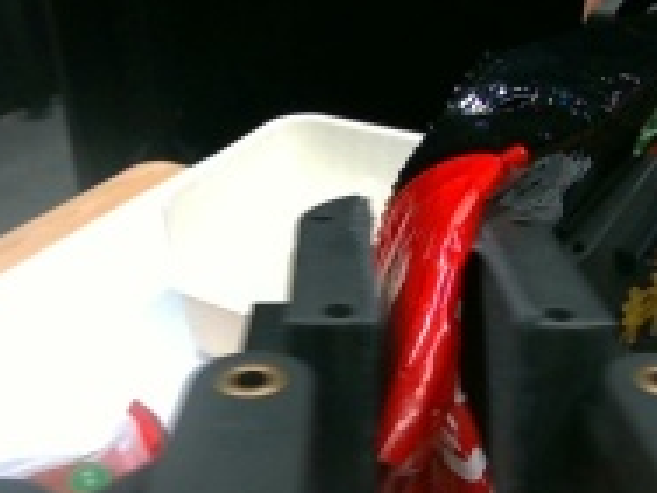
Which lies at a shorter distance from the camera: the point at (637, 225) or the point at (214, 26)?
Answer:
The point at (637, 225) is closer.
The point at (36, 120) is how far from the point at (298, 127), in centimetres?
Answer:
Straight line: 231.8 cm.
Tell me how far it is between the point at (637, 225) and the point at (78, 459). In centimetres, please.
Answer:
Roughly 26.5 cm.
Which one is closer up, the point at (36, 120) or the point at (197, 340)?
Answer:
Going with the point at (197, 340).
